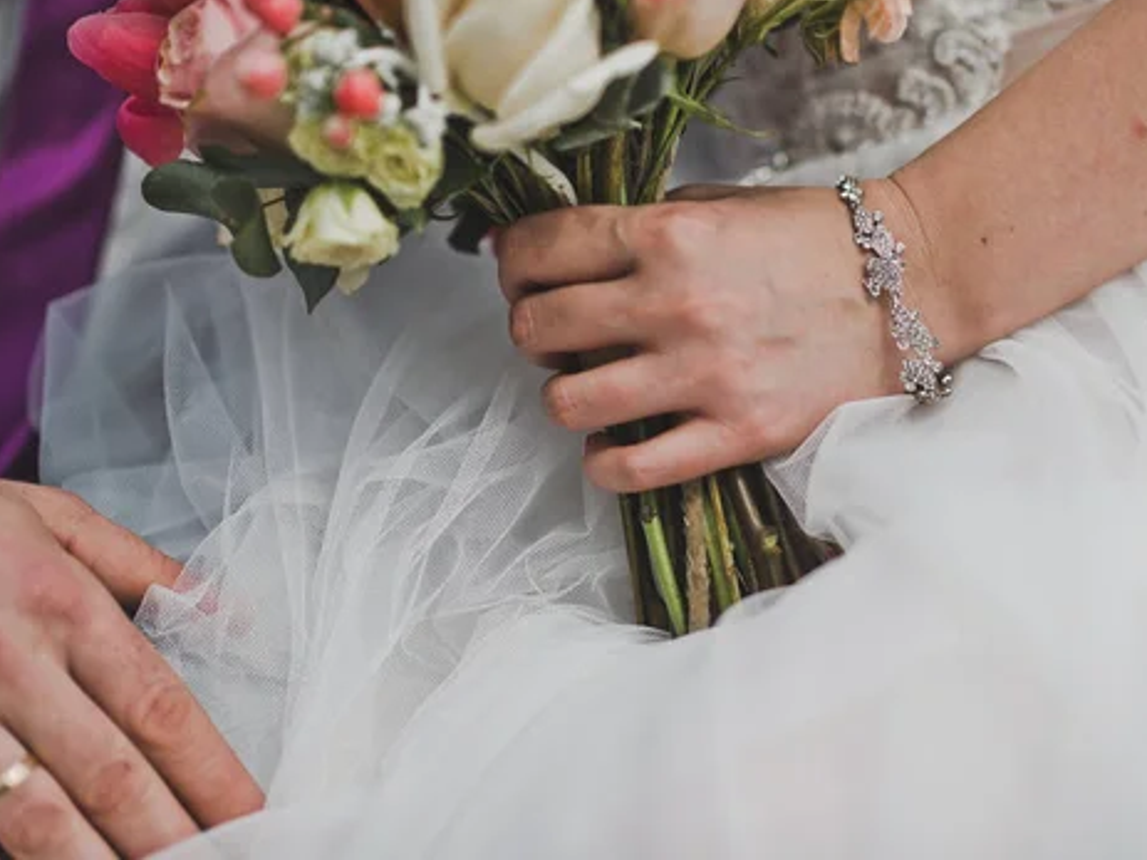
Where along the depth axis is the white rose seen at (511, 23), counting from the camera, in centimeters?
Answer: Roughly 51.1 centimeters from the viewpoint.
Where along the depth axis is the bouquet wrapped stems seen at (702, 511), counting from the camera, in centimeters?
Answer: Roughly 59.7 centimeters from the viewpoint.
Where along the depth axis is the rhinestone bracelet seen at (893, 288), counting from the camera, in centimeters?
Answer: Roughly 61.4 centimeters from the viewpoint.
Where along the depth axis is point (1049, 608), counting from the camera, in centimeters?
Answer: Roughly 52.6 centimeters from the viewpoint.
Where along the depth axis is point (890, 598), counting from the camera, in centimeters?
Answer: Roughly 53.3 centimeters from the viewpoint.
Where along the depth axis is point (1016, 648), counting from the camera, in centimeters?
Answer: Roughly 52.1 centimeters from the viewpoint.
